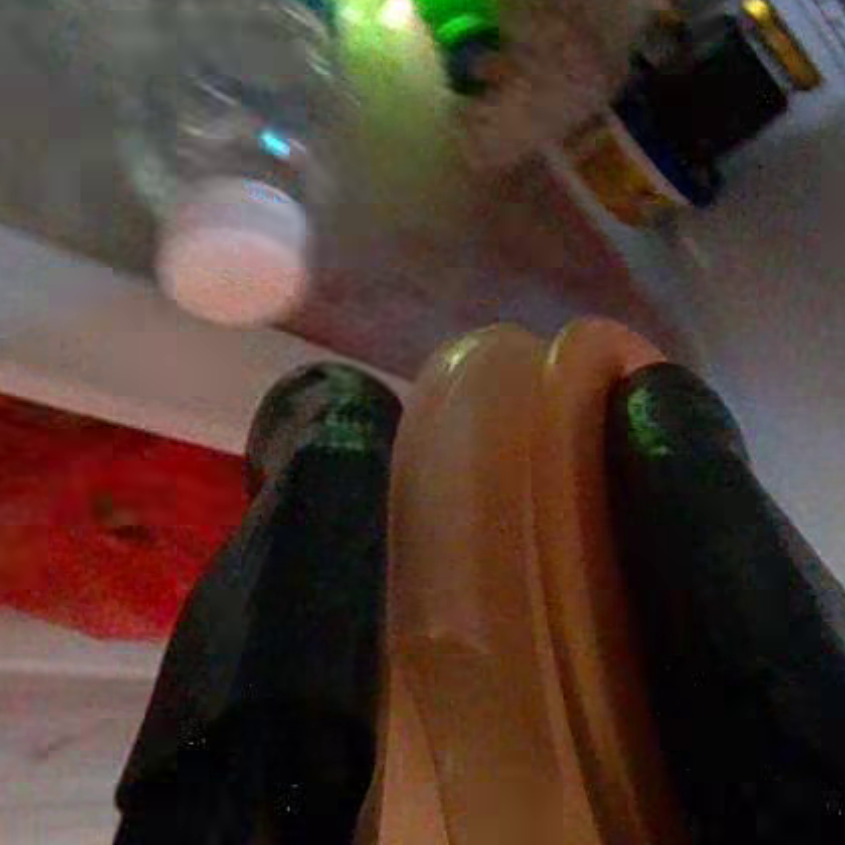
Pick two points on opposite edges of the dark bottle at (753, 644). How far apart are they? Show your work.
Real size ≈ 1.8 cm
Endpoints: (654, 704), (844, 591)
Apparent size = √((844 − 654)² + (704 − 591)²) = 221 px
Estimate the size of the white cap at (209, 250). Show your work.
Real size ≈ 2.9 cm
Endpoints: (157, 249), (304, 254)
Apparent size = √((304 − 157)² + (254 − 249)²) = 147 px
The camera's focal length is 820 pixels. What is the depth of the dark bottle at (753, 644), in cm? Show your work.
Depth = focal length × real size ÷ apparent size = 820 × 1.8 ÷ 221 = 6.7 cm
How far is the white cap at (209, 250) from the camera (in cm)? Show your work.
Depth = focal length × real size ÷ apparent size = 820 × 2.9 ÷ 147 = 16.2 cm
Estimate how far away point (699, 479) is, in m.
0.070
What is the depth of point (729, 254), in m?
0.465
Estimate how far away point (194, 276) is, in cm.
16.5
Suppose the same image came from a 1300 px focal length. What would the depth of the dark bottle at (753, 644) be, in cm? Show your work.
Depth = focal length × real size ÷ apparent size = 1300 × 1.8 ÷ 221 = 10.6 cm
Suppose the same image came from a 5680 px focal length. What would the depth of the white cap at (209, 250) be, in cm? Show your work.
Depth = focal length × real size ÷ apparent size = 5680 × 2.9 ÷ 147 = 112.1 cm
